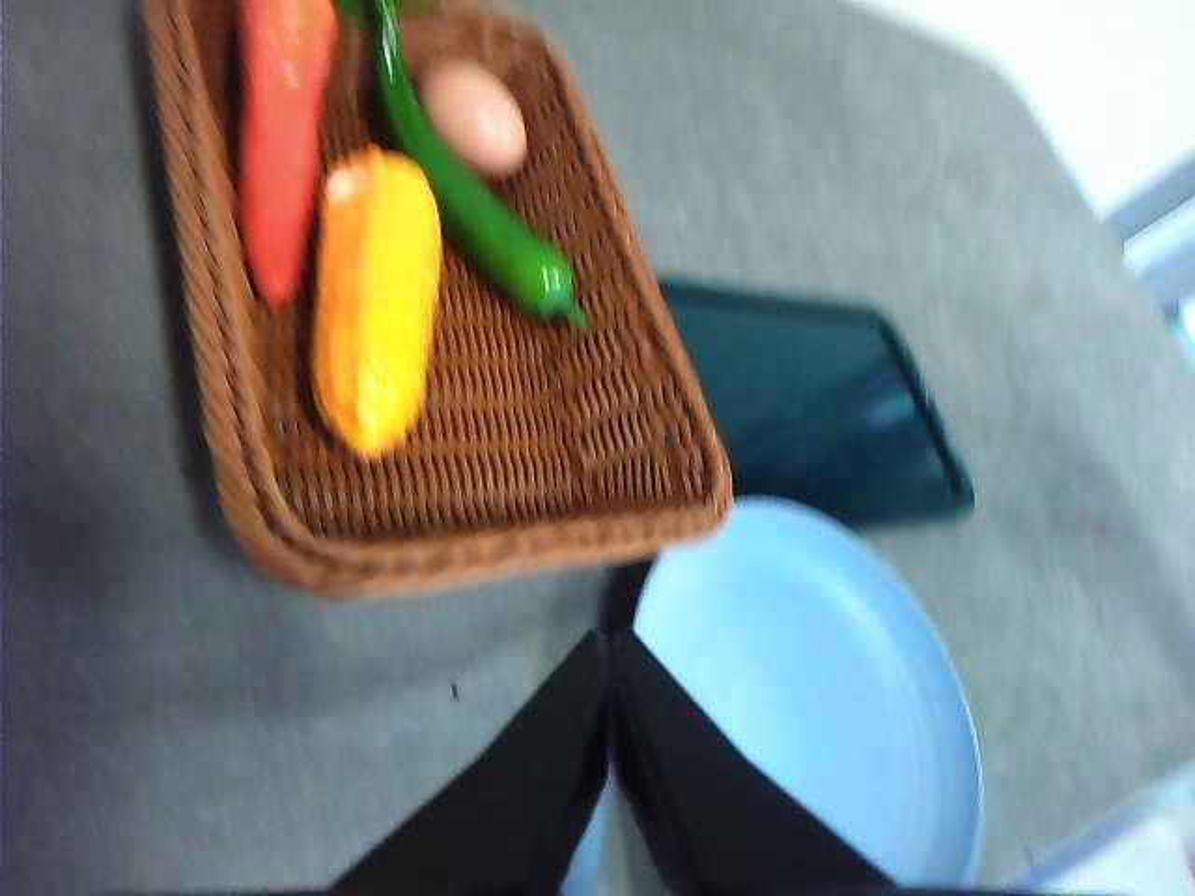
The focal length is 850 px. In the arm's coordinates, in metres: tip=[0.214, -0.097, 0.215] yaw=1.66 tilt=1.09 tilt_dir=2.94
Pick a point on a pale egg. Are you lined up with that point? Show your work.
Pale egg: pixel (473, 114)
Where the gripper would land if it went straight down: (298, 892)
Offset right in the image ≈ -0.005 m, after correcting for the viewing angle (in raw pixels, the point is right of the landing spot)
Offset up in the image ≈ 0.322 m
Image right, in the arm's axes = (cos(yaw), sin(yaw)) = (cos(1.66), sin(1.66)) = (-0.089, 0.996)
Image up, in the arm's axes = (-sin(yaw), cos(yaw)) = (-0.996, -0.089)
Move = offset right · image right + offset up · image up = -0.005 · (-0.089, 0.996) + 0.322 · (-0.996, -0.089) = (-0.320, -0.034) m
Target = tip + move = (0.214, -0.097) + (-0.320, -0.034) = (-0.106, -0.131) m
Distance to move = √((-0.320)² + (-0.034)²) = 0.322 m
Lined up (within 0.02 m)? 0.322 ≥ 0.02, so no
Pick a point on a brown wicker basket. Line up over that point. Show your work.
Brown wicker basket: pixel (618, 467)
Where the gripper would land if it went straight down: (298, 892)
Offset right in the image ≈ 0.091 m
Offset up in the image ≈ 0.170 m
Image right, in the arm's axes = (cos(yaw), sin(yaw)) = (cos(1.66), sin(1.66)) = (-0.089, 0.996)
Image up, in the arm's axes = (-sin(yaw), cos(yaw)) = (-0.996, -0.089)
Move = offset right · image right + offset up · image up = 0.091 · (-0.089, 0.996) + 0.170 · (-0.996, -0.089) = (-0.177, 0.076) m
Target = tip + move = (0.214, -0.097) + (-0.177, 0.076) = (0.037, -0.021) m
Distance to move = √((-0.177)² + 0.076²) = 0.193 m
Already lined up (within 0.02 m)? 0.193 ≥ 0.02, so no
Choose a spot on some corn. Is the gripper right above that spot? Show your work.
Corn: pixel (376, 295)
Where the gripper would land if it went straight down: (298, 892)
Offset right in the image ≈ -0.029 m, after correcting for the viewing angle (in raw pixels, the point is right of the landing spot)
Offset up in the image ≈ 0.179 m
Image right, in the arm's axes = (cos(yaw), sin(yaw)) = (cos(1.66), sin(1.66)) = (-0.089, 0.996)
Image up, in the arm's axes = (-sin(yaw), cos(yaw)) = (-0.996, -0.089)
Move = offset right · image right + offset up · image up = -0.029 · (-0.089, 0.996) + 0.179 · (-0.996, -0.089) = (-0.176, -0.045) m
Target = tip + move = (0.214, -0.097) + (-0.176, -0.045) = (0.038, -0.142) m
Distance to move = √((-0.176)² + (-0.045)²) = 0.182 m
Lined up (within 0.02 m)? 0.182 ≥ 0.02, so no
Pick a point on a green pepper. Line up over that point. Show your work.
Green pepper: pixel (478, 217)
Where the gripper would land if it went straight down: (298, 892)
Offset right in the image ≈ 0.008 m
Offset up in the image ≈ 0.268 m
Image right, in the arm's axes = (cos(yaw), sin(yaw)) = (cos(1.66), sin(1.66)) = (-0.089, 0.996)
Image up, in the arm's axes = (-sin(yaw), cos(yaw)) = (-0.996, -0.089)
Move = offset right · image right + offset up · image up = 0.008 · (-0.089, 0.996) + 0.268 · (-0.996, -0.089) = (-0.268, -0.016) m
Target = tip + move = (0.214, -0.097) + (-0.268, -0.016) = (-0.054, -0.113) m
Distance to move = √((-0.268)² + (-0.016)²) = 0.268 m
Already lined up (within 0.02 m)? 0.268 ≥ 0.02, so no
